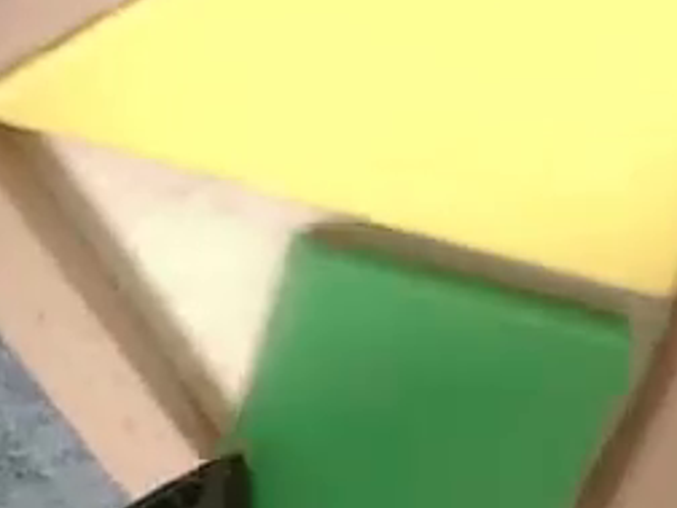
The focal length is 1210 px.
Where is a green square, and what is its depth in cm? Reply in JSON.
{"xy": [425, 415], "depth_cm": 12.3}
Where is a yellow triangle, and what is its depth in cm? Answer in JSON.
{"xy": [509, 47], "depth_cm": 10.7}
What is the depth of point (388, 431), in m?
0.12
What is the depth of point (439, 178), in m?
0.11
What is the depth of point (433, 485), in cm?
12.7
